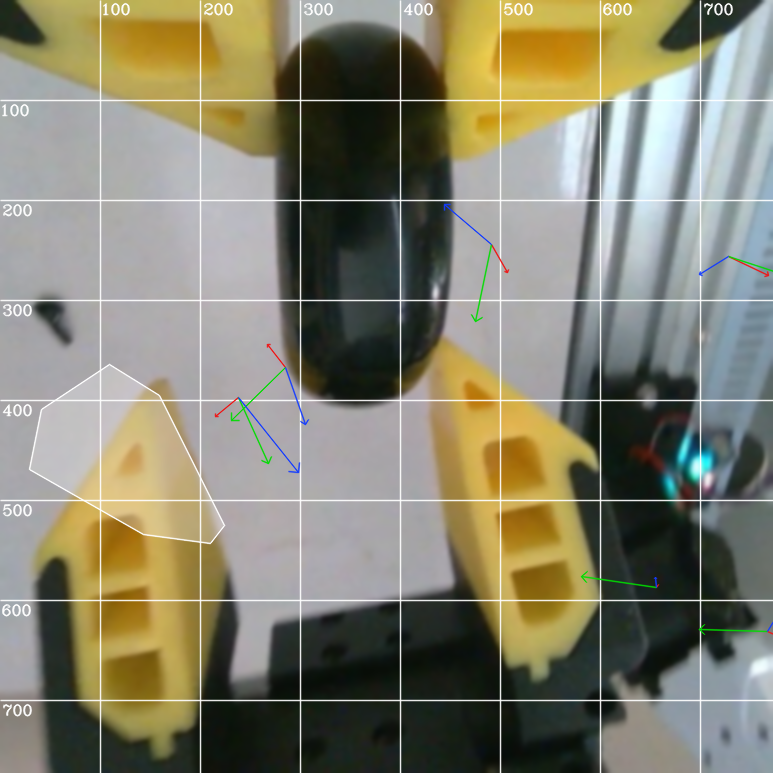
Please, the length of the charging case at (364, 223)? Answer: 4.5 cm
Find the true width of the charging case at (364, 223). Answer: 1.9 cm
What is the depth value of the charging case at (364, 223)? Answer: 6.8 cm
